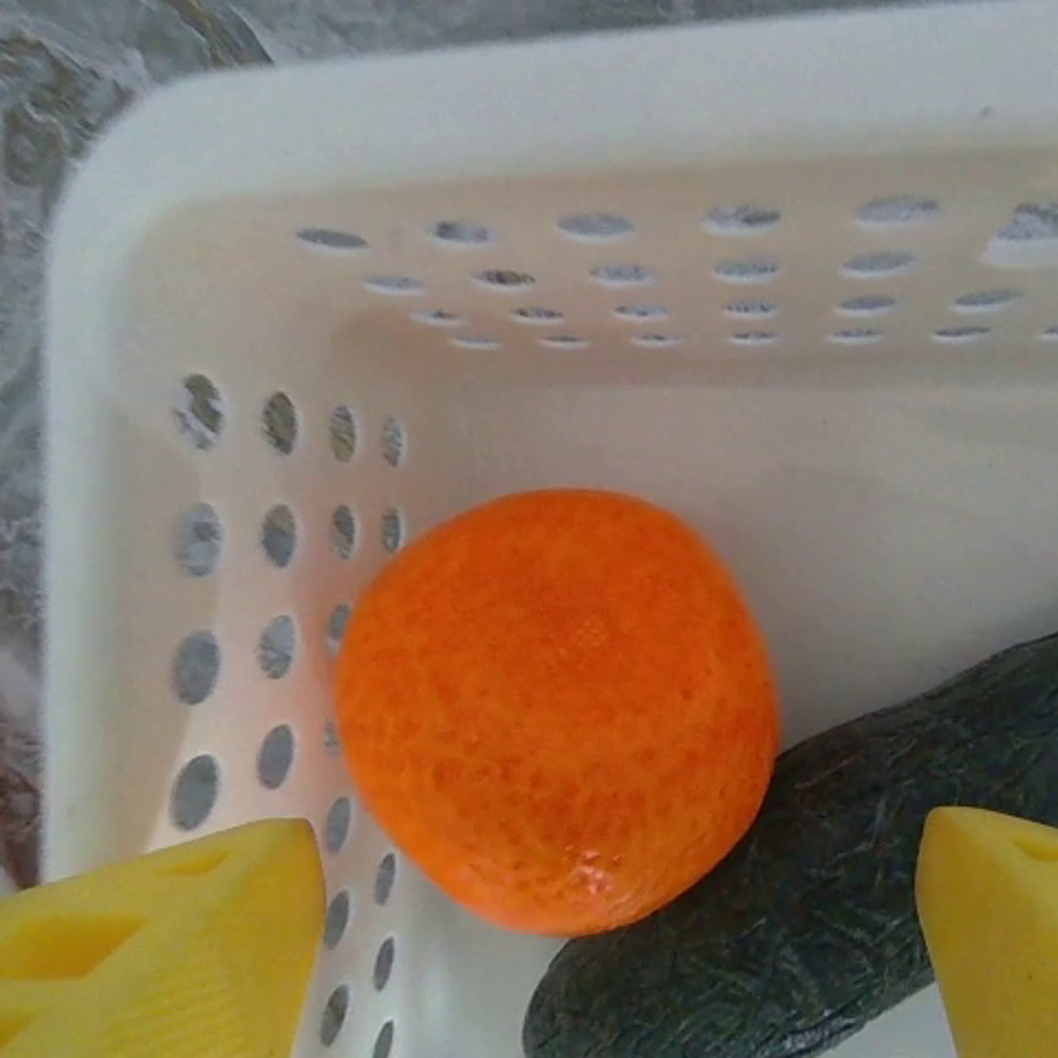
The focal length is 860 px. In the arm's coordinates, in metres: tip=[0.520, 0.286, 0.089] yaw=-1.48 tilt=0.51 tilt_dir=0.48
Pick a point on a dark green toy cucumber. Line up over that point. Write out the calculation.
Dark green toy cucumber: at (792, 946)
Going straight down, the gripper lands at: (644, 816)
Gap right in the image ≈ 0.017 m
Gap up in the image ≈ -0.024 m
Image right, in the arm's axes = (cos(yaw), sin(yaw)) = (cos(-1.48), sin(-1.48)) = (0.091, -0.996)
Image up, in the arm's axes = (-sin(yaw), cos(yaw)) = (0.996, 0.091)
Move = gap right × image right + gap up × image up = 0.017 × (0.091, -0.996) + (-0.024) × (0.996, 0.091) = (-0.022, -0.019) m
Goal = tip + move = (0.520, 0.286) + (-0.022, -0.019) = (0.498, 0.267) m
Distance to move = √((-0.022)² + (-0.019)²) = 0.029 m
Lined up already (within 0.02 m)? 0.029 ≥ 0.02, so no
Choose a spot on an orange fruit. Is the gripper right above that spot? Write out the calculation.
Orange fruit: at (556, 688)
Going straight down, the gripper lands at: (644, 816)
Gap right in the image ≈ -0.011 m
Gap up in the image ≈ 0.016 m
Image right, in the arm's axes = (cos(yaw), sin(yaw)) = (cos(-1.48), sin(-1.48)) = (0.091, -0.996)
Image up, in the arm's axes = (-sin(yaw), cos(yaw)) = (0.996, 0.091)
Move = gap right × image right + gap up × image up = -0.011 × (0.091, -0.996) + 0.016 × (0.996, 0.091) = (0.015, 0.012) m
Goal = tip + move = (0.520, 0.286) + (0.015, 0.012) = (0.535, 0.298) m
Distance to move = √(0.015² + 0.012²) = 0.019 m
Lined up (within 0.02 m)? 0.019 < 0.02, so yes
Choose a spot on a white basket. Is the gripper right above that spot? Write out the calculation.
White basket: at (933, 474)
Going straight down, the gripper lands at: (644, 816)
Gap right in the image ≈ 0.041 m
Gap up in the image ≈ 0.044 m
Image right, in the arm's axes = (cos(yaw), sin(yaw)) = (cos(-1.48), sin(-1.48)) = (0.091, -0.996)
Image up, in the arm's axes = (-sin(yaw), cos(yaw)) = (0.996, 0.091)
Move = gap right × image right + gap up × image up = 0.041 × (0.091, -0.996) + 0.044 × (0.996, 0.091) = (0.048, -0.037) m
Goal = tip + move = (0.520, 0.286) + (0.048, -0.037) = (0.568, 0.249) m
Distance to move = √(0.048² + (-0.037)²) = 0.061 m
Lined up (within 0.02 m)? 0.061 ≥ 0.02, so no
